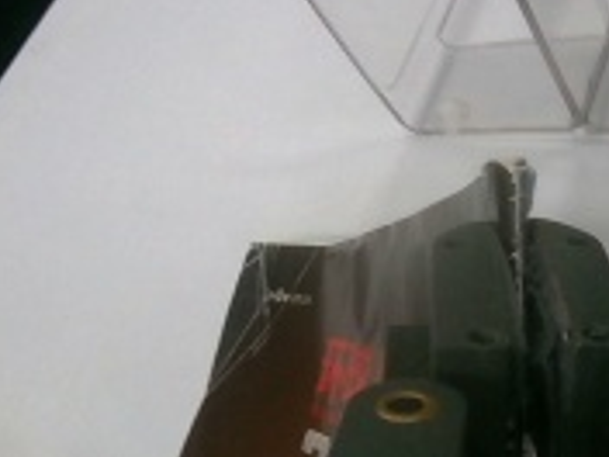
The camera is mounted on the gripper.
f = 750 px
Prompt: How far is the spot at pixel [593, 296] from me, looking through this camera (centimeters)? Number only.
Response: 8.3

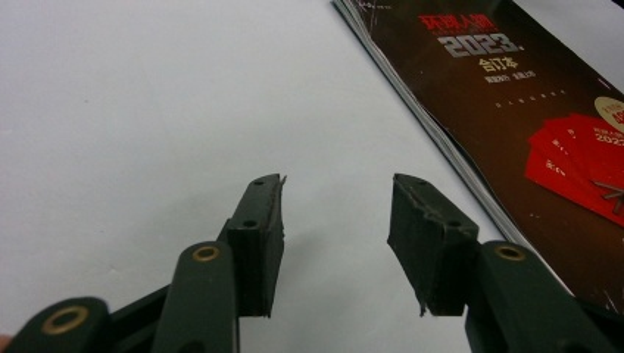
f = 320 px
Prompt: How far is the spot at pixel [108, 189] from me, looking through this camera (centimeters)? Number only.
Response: 12.8

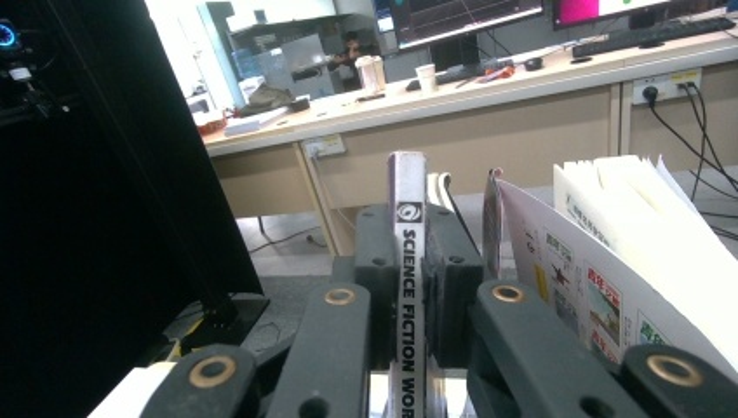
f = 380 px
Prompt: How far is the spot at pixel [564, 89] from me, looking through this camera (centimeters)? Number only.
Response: 124.4

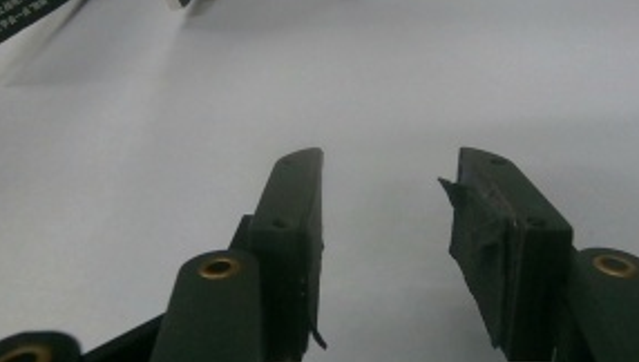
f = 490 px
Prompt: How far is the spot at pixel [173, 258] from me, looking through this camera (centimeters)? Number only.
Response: 16.5

